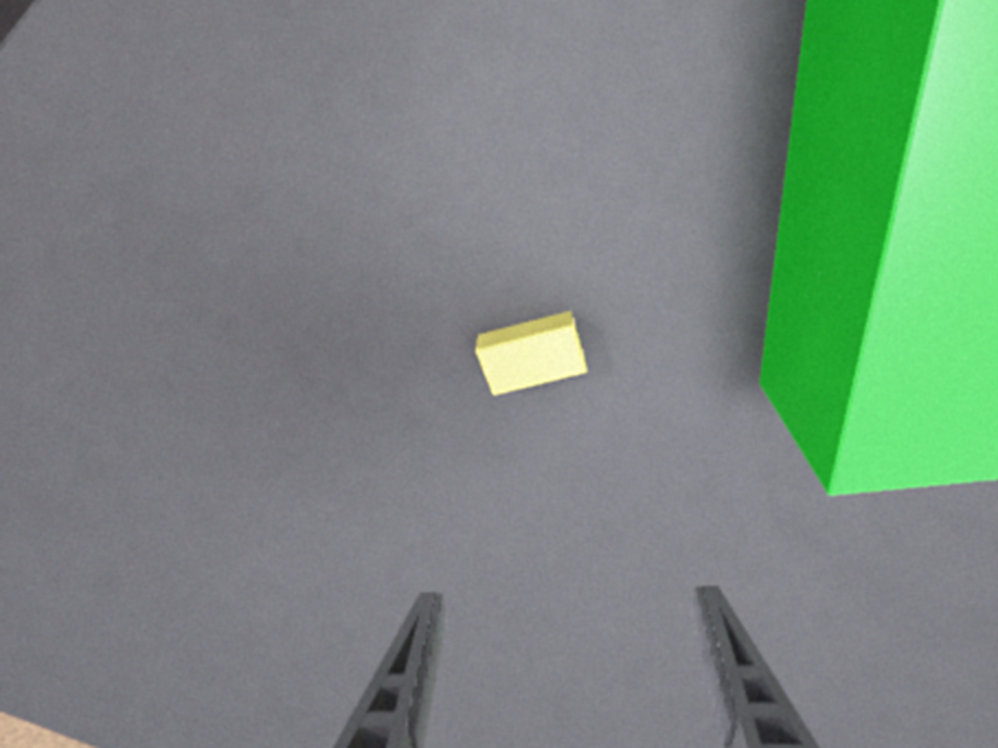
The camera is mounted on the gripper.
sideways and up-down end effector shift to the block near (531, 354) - 1.3cm left, 0.3cm up
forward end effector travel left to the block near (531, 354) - 11.8cm
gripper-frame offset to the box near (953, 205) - 10.6cm right, 8.2cm up, 6.1cm forward
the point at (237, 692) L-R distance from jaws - 21.6cm left
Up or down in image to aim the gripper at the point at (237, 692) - down
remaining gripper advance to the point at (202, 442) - 12.8cm
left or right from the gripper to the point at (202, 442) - left
